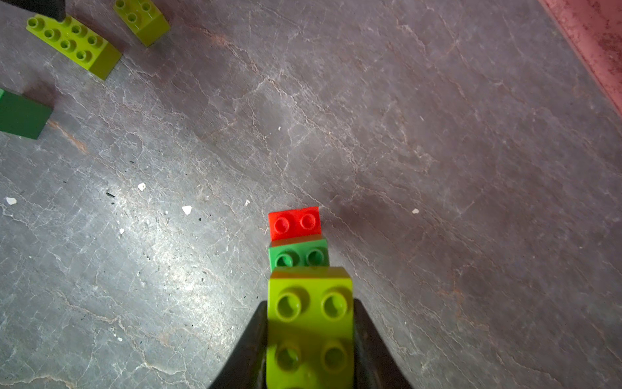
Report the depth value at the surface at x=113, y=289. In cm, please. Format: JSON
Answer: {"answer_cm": 21.1}
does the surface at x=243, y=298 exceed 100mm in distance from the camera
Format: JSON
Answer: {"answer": true}
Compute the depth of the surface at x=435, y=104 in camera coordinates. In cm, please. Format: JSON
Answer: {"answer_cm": 25.6}
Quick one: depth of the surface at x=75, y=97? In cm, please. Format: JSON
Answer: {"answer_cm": 21.2}
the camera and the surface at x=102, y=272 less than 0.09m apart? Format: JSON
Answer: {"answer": false}
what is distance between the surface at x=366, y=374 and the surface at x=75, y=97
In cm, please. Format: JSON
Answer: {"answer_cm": 32.0}
